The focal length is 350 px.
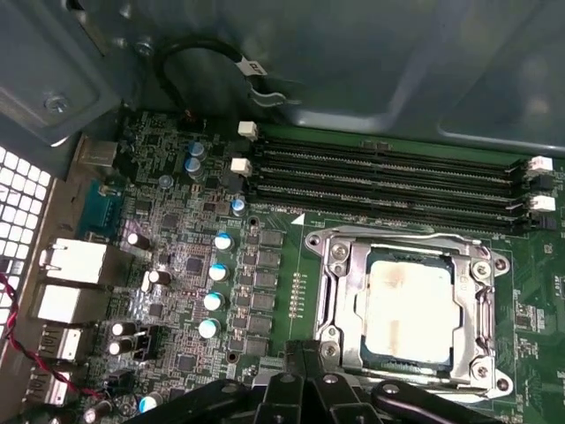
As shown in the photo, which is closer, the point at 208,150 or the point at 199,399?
the point at 199,399

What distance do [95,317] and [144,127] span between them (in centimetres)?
10.4

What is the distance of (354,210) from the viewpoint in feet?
0.598

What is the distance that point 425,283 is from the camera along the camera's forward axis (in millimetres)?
167

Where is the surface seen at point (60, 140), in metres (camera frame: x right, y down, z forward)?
(-0.094, -0.032, 0.147)

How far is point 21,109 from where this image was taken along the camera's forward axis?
11.8cm

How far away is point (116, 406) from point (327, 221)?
5.30 inches

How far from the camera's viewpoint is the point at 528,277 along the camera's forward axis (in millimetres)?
175

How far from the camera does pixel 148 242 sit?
0.590ft

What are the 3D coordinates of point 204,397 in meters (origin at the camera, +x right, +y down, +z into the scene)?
(-0.021, 0.049, 0.094)

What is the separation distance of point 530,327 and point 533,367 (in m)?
0.018

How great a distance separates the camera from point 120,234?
18.2cm

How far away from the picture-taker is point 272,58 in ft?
0.500

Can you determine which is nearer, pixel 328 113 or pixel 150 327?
pixel 150 327

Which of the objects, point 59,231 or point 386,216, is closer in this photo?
point 59,231

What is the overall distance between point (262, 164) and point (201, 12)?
0.250ft

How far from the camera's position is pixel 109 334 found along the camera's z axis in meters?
0.168
